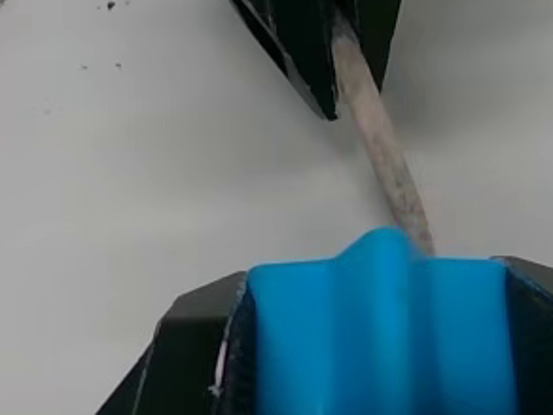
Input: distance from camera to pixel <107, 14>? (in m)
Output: 0.147 meters
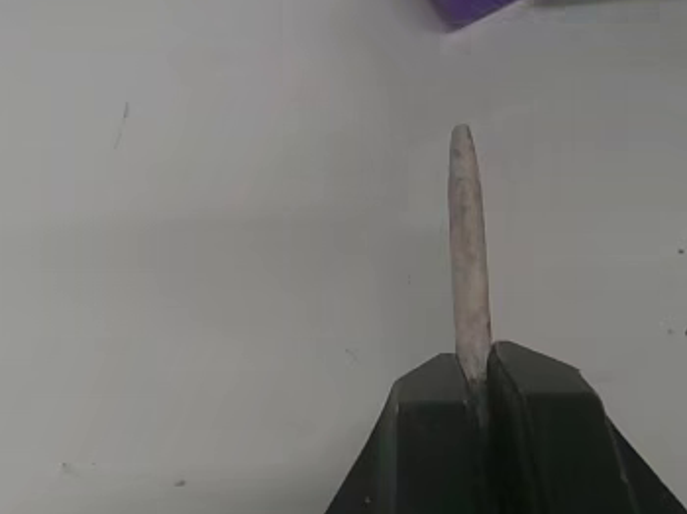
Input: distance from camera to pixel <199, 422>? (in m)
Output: 0.123 meters
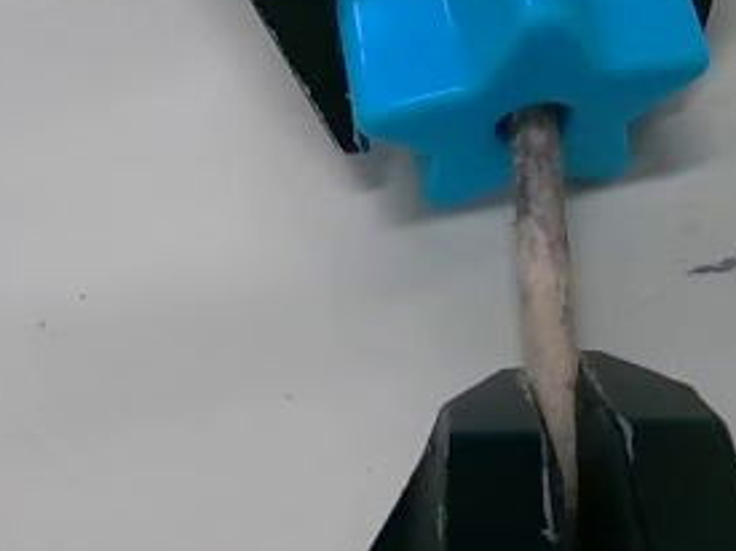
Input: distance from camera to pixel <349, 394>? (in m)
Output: 0.106 meters
